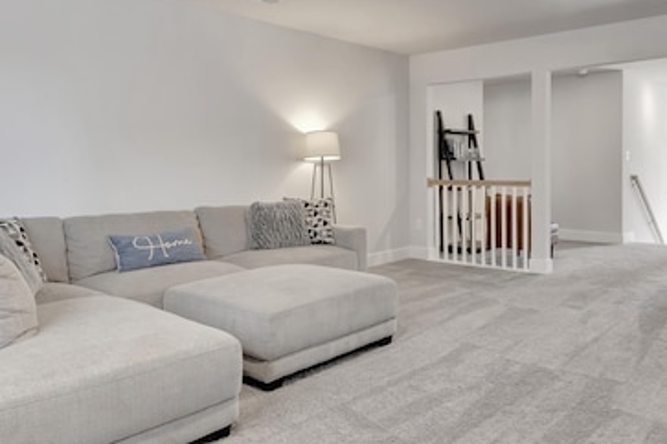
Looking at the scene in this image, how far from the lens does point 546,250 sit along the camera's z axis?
5.58 m

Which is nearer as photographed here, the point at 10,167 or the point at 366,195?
the point at 10,167

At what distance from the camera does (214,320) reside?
122 inches

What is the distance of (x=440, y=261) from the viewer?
6389 millimetres

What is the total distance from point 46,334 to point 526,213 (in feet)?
15.5

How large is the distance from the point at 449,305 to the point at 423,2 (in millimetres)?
2380

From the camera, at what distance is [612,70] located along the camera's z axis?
23.7 ft

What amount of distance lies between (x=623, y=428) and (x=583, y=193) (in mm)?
6202

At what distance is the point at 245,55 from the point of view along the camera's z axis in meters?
5.00

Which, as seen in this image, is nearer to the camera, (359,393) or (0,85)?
(359,393)

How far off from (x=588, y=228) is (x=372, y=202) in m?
3.61

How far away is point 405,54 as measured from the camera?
6421 mm

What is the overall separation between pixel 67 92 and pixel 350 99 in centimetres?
273

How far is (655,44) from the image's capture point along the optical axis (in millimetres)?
4505

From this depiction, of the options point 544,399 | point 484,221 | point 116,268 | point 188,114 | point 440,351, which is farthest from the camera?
point 484,221

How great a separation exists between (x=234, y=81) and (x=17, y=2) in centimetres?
162

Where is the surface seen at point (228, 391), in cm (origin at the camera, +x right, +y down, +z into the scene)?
(-40, 67, 236)

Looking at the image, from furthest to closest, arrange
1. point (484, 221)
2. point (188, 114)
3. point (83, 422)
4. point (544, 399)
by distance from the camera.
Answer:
point (484, 221), point (188, 114), point (544, 399), point (83, 422)

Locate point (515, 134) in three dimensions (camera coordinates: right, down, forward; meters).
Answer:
(2.76, -1.32, 8.14)

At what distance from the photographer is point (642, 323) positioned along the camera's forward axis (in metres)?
3.67

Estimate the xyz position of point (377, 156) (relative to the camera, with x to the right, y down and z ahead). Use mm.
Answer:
(516, -736, 6246)

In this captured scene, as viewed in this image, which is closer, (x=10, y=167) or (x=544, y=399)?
(x=544, y=399)

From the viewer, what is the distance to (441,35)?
5395mm
